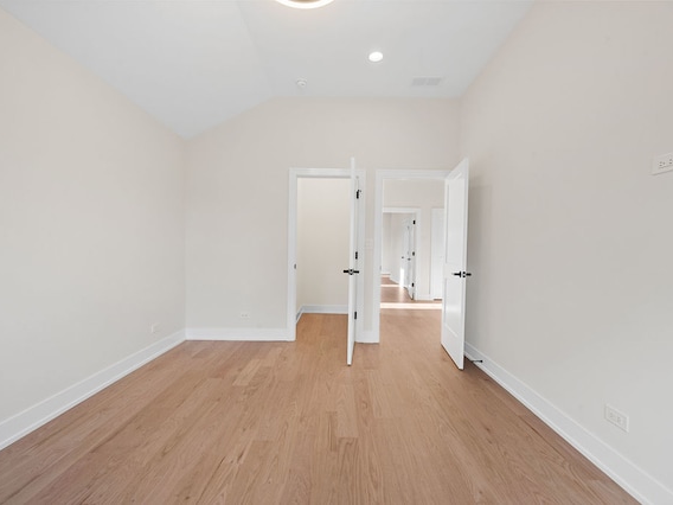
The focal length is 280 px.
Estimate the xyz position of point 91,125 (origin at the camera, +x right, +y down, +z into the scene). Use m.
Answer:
(-1.94, -1.01, 2.24)

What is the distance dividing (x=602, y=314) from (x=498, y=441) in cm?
99

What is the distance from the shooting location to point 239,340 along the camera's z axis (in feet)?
11.8

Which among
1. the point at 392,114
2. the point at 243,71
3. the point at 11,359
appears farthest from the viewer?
the point at 392,114

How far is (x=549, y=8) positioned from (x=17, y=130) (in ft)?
12.0

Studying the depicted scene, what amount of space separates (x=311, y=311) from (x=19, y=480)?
13.3ft

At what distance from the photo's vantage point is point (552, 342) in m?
1.99

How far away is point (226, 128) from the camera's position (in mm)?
3547

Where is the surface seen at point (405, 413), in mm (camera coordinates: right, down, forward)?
(507, 1181, 2098)

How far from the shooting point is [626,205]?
1512mm

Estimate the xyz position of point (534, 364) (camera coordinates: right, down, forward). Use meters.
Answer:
(1.49, 0.84, 2.16)

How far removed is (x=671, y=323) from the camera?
1307 mm

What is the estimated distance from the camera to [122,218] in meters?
2.59

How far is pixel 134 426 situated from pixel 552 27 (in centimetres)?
400

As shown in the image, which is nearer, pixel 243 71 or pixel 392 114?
pixel 243 71

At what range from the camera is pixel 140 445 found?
1721 mm

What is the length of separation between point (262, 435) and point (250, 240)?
2300mm

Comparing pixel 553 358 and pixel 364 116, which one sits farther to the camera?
pixel 364 116

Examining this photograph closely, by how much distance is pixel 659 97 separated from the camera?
4.50ft

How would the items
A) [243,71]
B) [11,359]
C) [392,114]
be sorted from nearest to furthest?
[11,359], [243,71], [392,114]

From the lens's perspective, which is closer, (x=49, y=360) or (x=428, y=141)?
(x=49, y=360)

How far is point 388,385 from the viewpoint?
8.25 ft

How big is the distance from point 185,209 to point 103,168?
121cm
